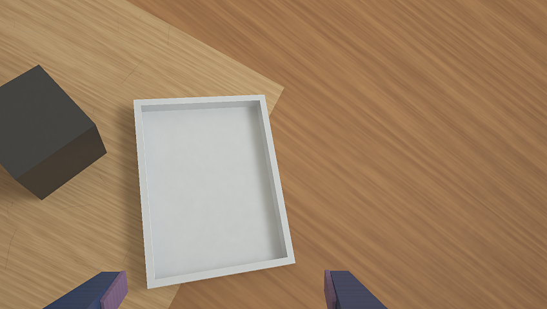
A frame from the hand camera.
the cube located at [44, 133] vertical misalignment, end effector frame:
4 centimetres up
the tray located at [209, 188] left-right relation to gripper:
left
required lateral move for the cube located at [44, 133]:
left
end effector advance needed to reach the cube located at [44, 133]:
7 centimetres
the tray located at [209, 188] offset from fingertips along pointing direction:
12 centimetres
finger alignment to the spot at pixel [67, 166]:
10 centimetres to the left / 2 centimetres up
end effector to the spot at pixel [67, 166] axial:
9 centimetres
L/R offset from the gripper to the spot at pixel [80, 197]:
10 centimetres to the left
